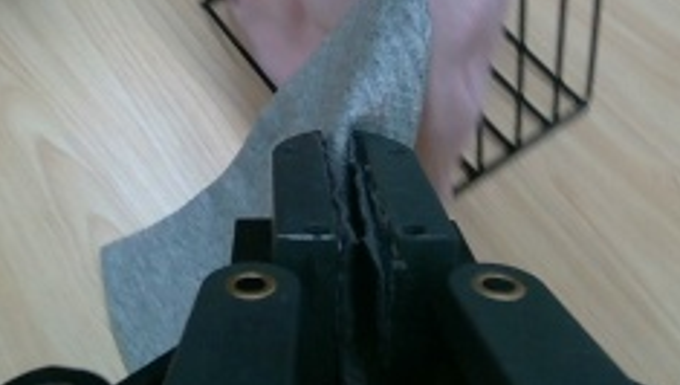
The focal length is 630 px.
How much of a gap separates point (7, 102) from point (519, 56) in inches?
12.12

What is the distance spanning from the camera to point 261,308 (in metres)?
0.067

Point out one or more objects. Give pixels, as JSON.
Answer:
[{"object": "grey fabric", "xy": [354, 108]}]

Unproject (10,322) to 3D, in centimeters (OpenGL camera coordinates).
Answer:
(-15.1, -6.0, -27.9)

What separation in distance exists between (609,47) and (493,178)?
143 millimetres

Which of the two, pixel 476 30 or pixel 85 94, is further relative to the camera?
pixel 85 94

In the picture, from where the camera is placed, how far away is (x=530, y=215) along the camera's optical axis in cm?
35.1

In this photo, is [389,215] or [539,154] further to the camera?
[539,154]

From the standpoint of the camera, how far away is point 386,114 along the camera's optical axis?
0.123m

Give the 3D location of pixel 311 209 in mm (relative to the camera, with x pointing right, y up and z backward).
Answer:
(-4, -2, -84)

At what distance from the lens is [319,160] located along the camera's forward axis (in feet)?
0.325

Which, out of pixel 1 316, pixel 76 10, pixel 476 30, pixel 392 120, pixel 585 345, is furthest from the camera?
pixel 76 10

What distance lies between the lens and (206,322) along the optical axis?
2.52 inches

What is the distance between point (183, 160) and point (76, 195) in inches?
2.27

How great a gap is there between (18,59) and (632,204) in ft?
1.180

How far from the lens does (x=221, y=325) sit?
6.4 cm

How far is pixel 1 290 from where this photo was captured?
0.285m

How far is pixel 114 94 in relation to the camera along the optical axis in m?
0.346
